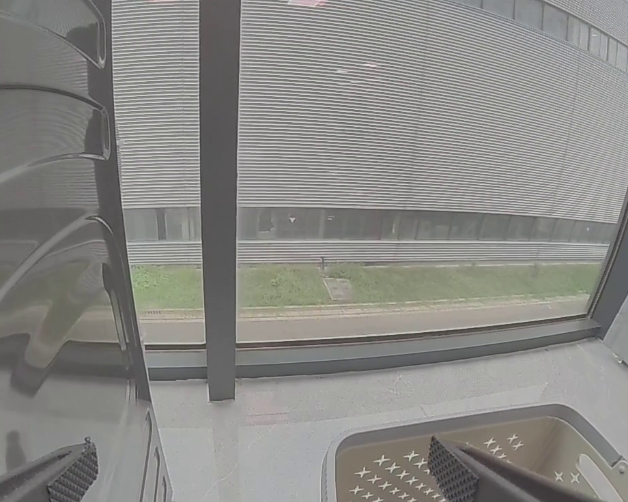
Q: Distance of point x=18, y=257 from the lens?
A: 0.148 m
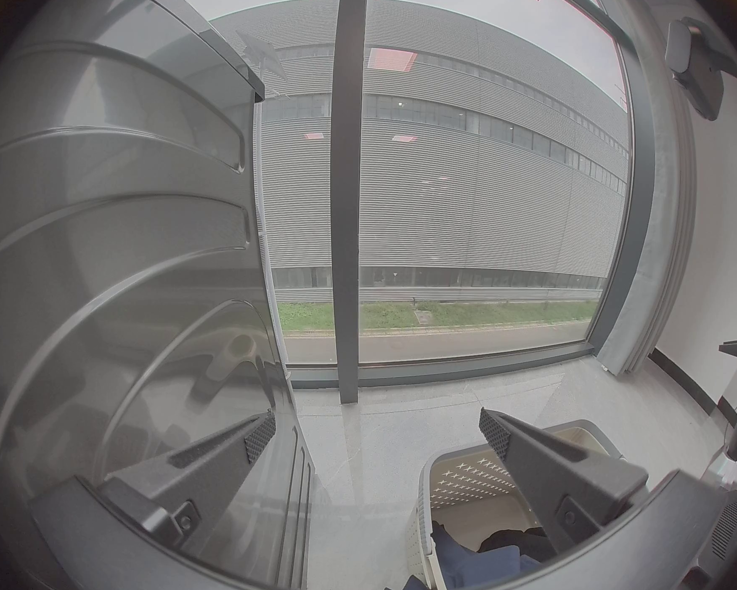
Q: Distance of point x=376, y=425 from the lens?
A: 0.667 m
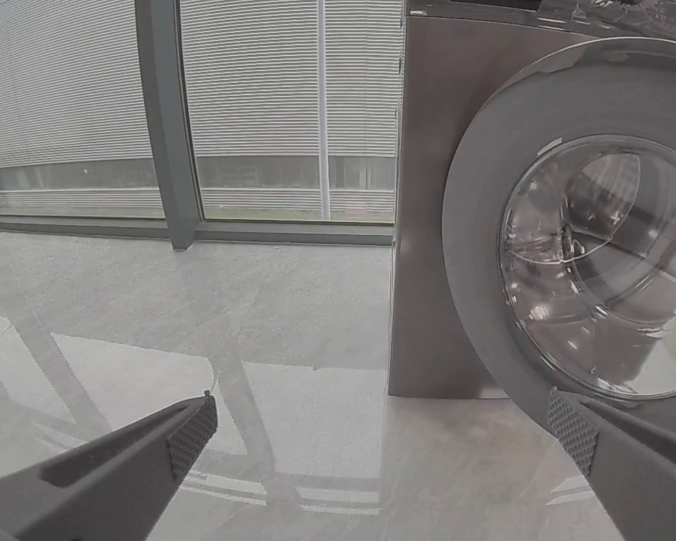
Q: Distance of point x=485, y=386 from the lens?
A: 0.698 m
